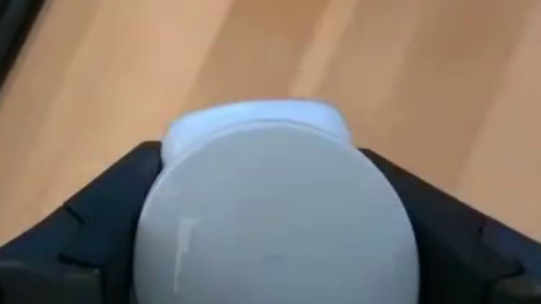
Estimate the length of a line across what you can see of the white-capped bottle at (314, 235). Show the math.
Real size ~ 3.9 cm
Edge pixels: (136, 235), (414, 235)
Size in the image = 414 - 136 = 278 px
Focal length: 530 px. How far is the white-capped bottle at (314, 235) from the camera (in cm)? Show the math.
Distance from the camera = focal length * real size / size in the image = 530 * 3.9 / 278 = 7.4 cm
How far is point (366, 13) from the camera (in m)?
0.28
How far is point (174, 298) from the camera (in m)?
0.07
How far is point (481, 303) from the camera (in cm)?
6.2
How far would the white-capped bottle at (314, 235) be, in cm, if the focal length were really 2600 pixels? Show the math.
Distance from the camera = focal length * real size / size in the image = 2600 * 3.9 / 278 = 36.5 cm
